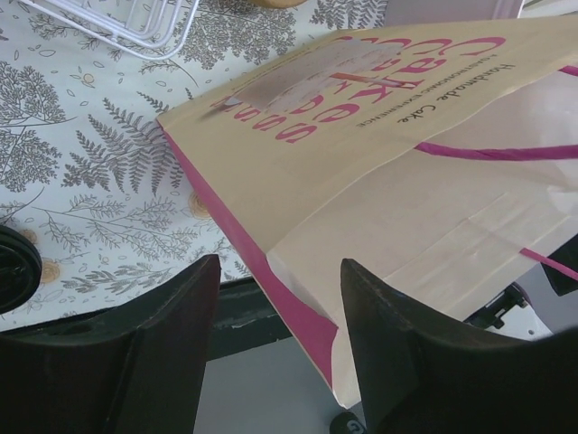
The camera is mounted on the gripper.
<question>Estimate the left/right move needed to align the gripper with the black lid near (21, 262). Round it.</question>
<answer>Left 0.23 m</answer>
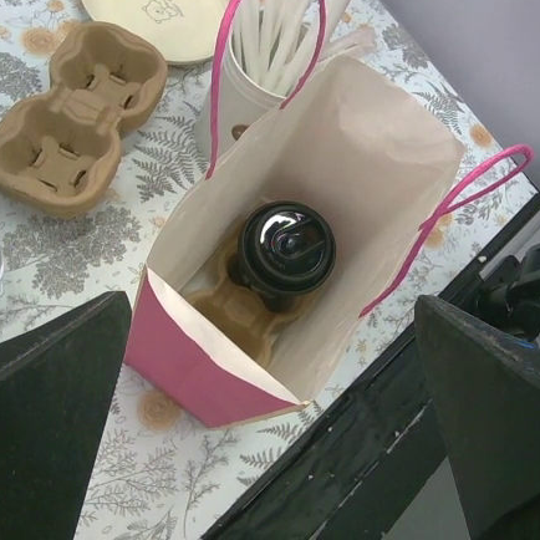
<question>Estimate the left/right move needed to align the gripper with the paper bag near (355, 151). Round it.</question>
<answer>Right 0.06 m</answer>
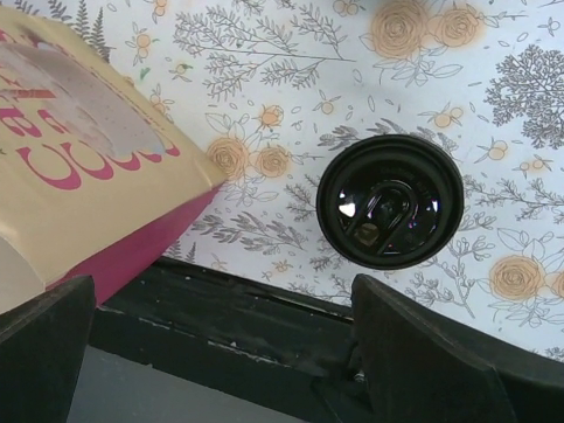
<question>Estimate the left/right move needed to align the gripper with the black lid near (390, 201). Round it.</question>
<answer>Right 0.10 m</answer>
